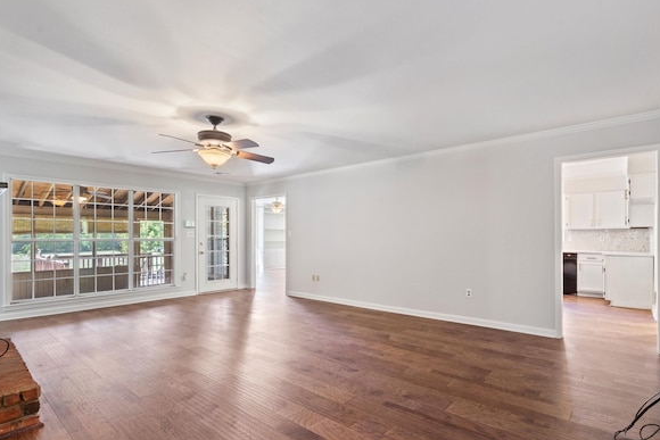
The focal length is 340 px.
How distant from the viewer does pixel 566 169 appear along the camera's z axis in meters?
6.63

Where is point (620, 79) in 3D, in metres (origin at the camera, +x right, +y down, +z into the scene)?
(2.32, -1.12, 2.72)

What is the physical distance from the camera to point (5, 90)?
115 inches

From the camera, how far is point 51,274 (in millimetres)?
5496

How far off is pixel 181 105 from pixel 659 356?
5.19 meters

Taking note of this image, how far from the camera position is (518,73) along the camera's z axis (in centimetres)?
261

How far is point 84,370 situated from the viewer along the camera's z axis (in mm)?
3099

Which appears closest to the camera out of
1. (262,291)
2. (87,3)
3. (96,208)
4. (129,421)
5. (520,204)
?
(87,3)

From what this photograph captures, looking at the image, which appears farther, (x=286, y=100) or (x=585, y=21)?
(x=286, y=100)

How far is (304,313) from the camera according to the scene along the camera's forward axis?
17.5ft

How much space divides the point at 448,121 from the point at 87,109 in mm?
3593

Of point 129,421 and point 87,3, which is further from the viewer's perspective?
point 129,421

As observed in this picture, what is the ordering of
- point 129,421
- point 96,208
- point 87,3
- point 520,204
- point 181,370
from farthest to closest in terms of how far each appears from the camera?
point 96,208 → point 520,204 → point 181,370 → point 129,421 → point 87,3

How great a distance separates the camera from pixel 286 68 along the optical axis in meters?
2.55

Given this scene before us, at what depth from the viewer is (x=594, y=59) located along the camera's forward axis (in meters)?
2.42

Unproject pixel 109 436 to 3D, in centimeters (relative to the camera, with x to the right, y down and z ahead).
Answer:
(-133, 131, 207)

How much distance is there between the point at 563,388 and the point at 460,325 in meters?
1.86

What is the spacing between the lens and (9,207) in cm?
514

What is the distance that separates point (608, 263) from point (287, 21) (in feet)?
21.4

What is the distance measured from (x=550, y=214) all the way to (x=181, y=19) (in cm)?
411

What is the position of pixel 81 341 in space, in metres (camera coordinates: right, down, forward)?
(-2.83, 1.39, 3.95)

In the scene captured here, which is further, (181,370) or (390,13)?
(181,370)

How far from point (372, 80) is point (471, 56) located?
2.41 ft
